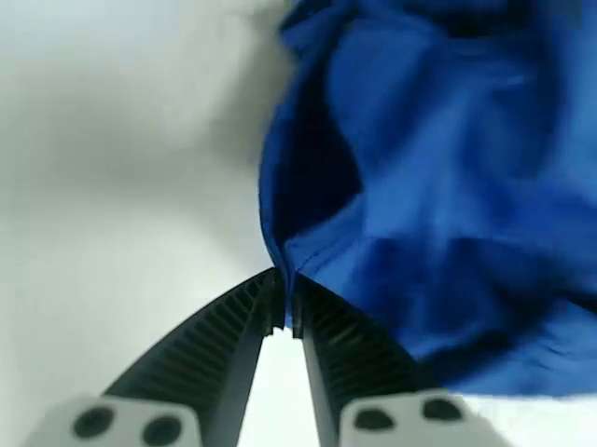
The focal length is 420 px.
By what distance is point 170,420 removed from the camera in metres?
0.07

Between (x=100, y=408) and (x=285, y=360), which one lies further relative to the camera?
(x=285, y=360)

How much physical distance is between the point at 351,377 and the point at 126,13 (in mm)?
132

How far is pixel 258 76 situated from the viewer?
5.81 inches

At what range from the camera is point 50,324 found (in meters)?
0.15

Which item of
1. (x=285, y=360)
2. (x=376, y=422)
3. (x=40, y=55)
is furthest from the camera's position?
(x=285, y=360)

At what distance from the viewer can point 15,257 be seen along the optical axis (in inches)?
5.78

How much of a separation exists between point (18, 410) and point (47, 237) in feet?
0.23

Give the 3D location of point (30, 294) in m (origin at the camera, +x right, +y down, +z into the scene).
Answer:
(-0.099, 0.025, 0.150)

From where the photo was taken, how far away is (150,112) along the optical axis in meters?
0.14

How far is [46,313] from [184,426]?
0.11m

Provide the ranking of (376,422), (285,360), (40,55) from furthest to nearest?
(285,360), (40,55), (376,422)

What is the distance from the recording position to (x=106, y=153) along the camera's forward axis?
0.14 meters

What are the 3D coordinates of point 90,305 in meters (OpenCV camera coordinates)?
(-0.079, 0.030, 0.154)

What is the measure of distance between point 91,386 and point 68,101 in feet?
0.34

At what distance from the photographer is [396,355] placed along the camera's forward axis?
0.09m

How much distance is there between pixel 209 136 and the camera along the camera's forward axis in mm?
149

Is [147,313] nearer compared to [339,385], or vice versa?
[339,385]

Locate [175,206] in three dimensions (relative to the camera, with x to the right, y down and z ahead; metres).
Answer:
(-0.048, -0.006, 0.152)

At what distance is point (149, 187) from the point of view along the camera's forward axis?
150 millimetres
